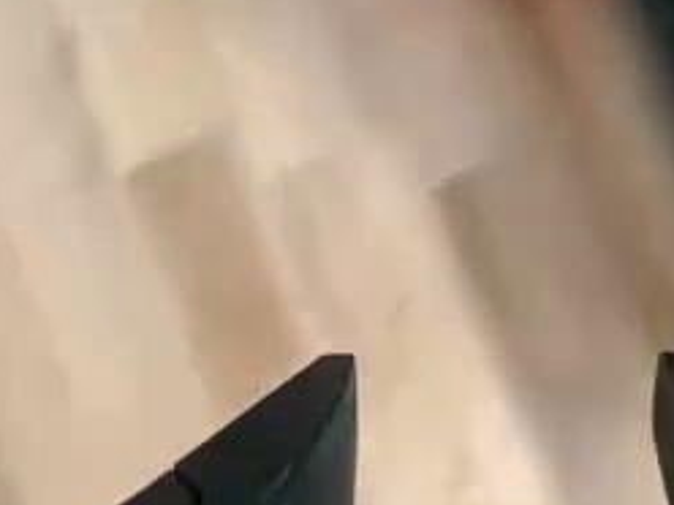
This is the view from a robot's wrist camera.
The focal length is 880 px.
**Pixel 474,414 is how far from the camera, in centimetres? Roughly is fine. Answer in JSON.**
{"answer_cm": 28}

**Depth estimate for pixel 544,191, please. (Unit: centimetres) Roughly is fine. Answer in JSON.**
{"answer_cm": 27}

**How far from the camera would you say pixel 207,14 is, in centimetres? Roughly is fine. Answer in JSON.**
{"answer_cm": 29}

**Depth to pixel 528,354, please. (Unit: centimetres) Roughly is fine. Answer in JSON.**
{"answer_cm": 28}

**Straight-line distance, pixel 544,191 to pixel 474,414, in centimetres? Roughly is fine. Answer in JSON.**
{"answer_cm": 8}

